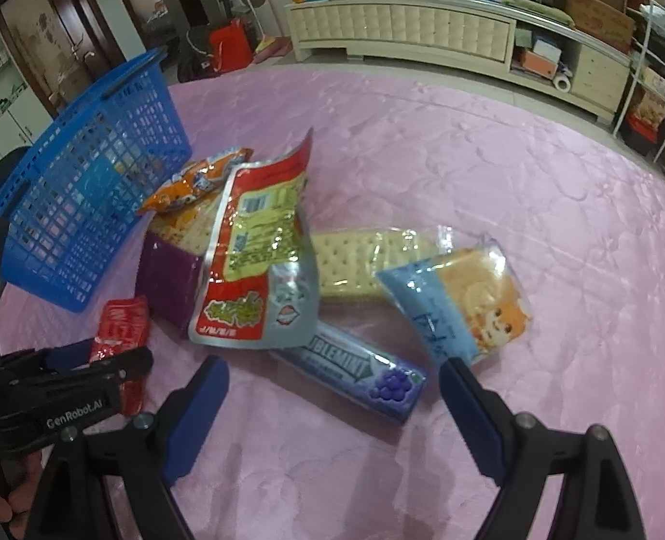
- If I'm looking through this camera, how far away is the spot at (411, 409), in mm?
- Looks like 123 mm.
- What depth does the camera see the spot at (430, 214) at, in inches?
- Roughly 7.5 in from the viewpoint.
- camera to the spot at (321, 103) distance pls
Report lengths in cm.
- Looks like 28.3 cm.
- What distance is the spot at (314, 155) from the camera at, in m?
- Somewhere near 0.239 m.
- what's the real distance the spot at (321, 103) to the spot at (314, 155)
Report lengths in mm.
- They're about 93 mm apart.
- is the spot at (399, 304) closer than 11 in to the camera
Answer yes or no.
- yes
